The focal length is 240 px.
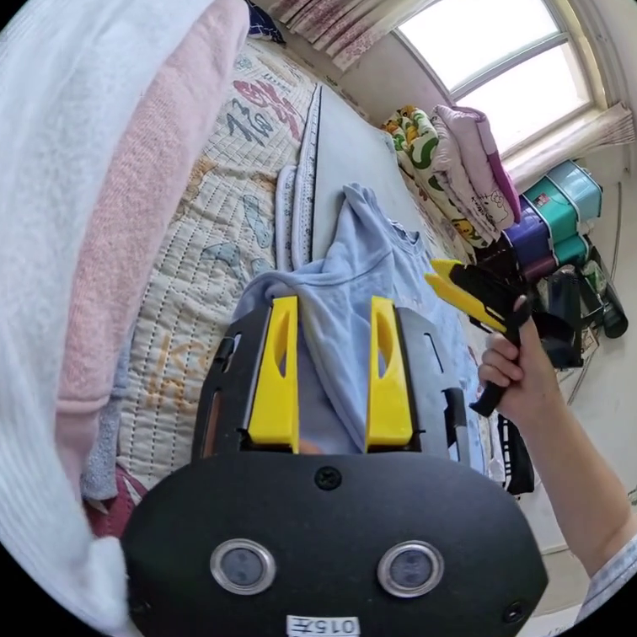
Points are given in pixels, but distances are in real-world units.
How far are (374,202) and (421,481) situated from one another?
1.730 ft

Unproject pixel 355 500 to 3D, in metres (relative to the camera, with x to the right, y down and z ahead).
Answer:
(0.008, 0.042, 0.045)

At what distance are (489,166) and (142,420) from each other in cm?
166.9

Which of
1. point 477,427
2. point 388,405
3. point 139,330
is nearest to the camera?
point 388,405

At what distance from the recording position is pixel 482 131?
801mm

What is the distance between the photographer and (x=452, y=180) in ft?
3.453

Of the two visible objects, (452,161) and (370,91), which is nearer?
(452,161)

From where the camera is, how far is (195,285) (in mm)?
204

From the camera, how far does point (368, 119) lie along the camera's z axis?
52.44 inches

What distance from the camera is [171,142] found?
0.072m

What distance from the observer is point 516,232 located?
1534 mm

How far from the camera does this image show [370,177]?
592 mm

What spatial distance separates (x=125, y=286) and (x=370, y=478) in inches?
4.07

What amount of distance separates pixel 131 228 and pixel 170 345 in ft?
0.431

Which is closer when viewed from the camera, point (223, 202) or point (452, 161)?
point (223, 202)

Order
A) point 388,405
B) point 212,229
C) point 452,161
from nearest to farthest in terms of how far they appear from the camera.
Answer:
point 388,405
point 212,229
point 452,161

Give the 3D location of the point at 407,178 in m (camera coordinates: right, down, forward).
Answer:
(0.491, -0.771, 1.106)

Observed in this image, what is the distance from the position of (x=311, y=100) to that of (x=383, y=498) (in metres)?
0.991

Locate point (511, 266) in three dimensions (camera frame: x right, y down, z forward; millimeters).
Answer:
(1771, -434, 1698)

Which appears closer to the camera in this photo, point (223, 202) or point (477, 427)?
point (223, 202)

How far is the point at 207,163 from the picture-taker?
0.832 ft

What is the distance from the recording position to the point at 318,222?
33.3cm

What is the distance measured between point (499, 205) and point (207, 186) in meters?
1.662
